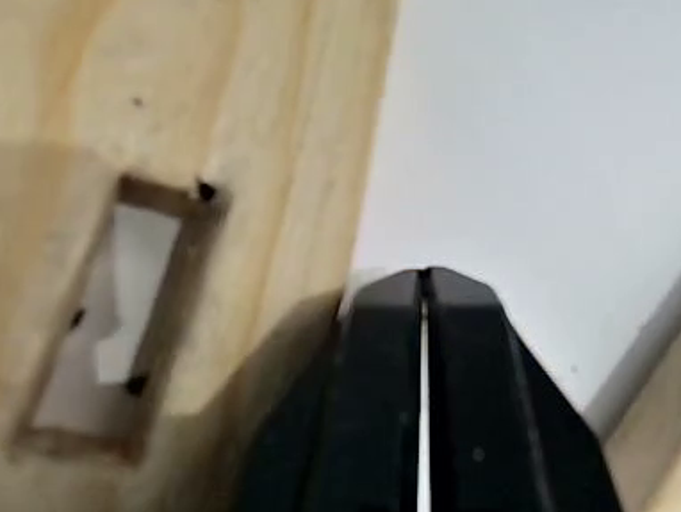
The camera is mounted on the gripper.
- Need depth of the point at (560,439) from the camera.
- The point at (560,439) sits about 0.060m away.
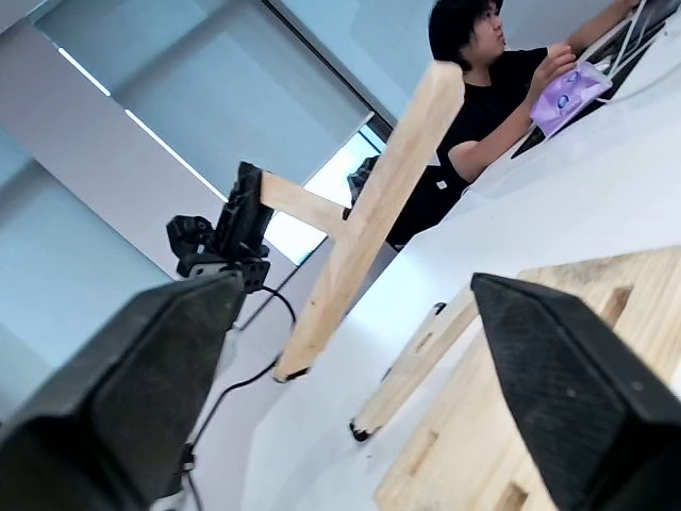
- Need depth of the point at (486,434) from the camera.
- The point at (486,434) sits about 0.204m away.
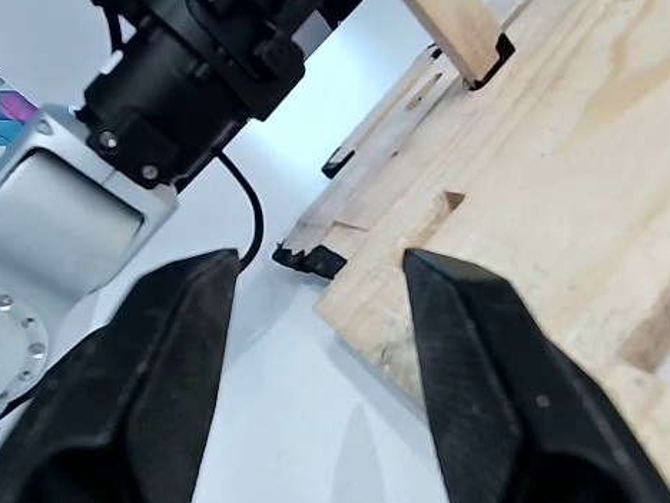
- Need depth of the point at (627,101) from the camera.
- The point at (627,101) sits about 0.140m away.
